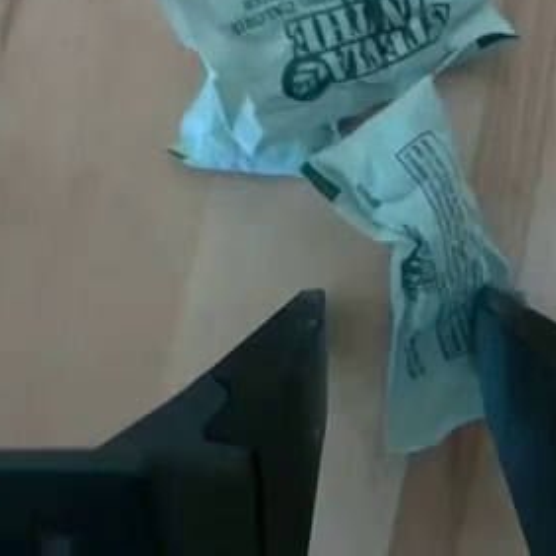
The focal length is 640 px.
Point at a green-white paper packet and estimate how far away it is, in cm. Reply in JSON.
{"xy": [387, 174], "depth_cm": 9.7}
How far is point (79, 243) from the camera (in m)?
0.11
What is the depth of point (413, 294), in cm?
9.9
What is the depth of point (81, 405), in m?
0.11
